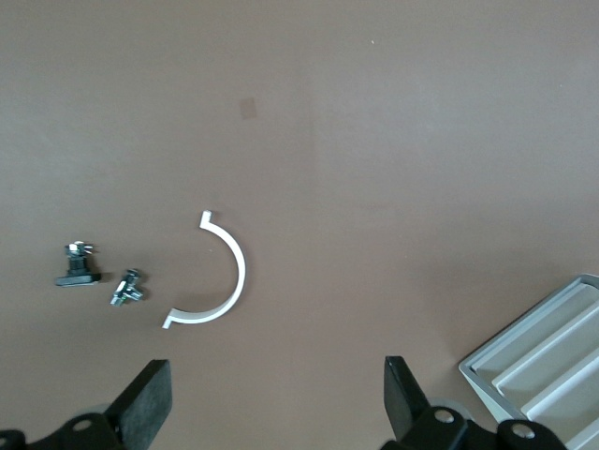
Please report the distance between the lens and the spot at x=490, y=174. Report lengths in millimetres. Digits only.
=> 601
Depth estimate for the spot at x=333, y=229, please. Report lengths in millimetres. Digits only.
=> 589
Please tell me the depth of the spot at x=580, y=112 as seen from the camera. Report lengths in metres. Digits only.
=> 0.600
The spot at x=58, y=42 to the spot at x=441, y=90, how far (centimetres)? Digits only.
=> 57.2
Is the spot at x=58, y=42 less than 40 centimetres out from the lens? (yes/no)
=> no
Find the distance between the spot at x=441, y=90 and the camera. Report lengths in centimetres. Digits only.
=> 57.3
